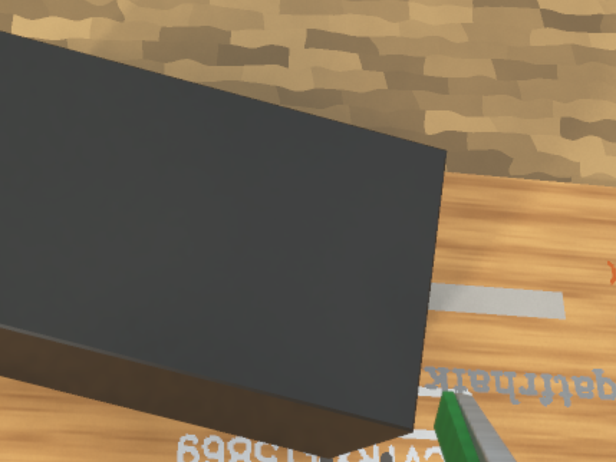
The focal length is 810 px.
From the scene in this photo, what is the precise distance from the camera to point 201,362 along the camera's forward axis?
21.4 centimetres

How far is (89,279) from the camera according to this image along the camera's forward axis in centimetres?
21.4

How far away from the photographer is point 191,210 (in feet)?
0.75

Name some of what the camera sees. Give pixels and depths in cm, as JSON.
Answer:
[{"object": "box", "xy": [174, 250], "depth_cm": 22.3}]

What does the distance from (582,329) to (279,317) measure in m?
0.17

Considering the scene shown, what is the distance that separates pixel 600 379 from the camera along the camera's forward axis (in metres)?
0.34

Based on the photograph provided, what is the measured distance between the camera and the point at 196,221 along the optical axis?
0.23 meters

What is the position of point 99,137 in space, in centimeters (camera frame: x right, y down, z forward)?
(-6.0, -2.7, 22.9)

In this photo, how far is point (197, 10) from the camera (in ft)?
1.16

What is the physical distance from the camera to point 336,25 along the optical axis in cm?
36.8

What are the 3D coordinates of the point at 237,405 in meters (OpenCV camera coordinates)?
(-0.021, 0.051, 0.237)

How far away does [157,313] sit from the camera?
8.47 inches
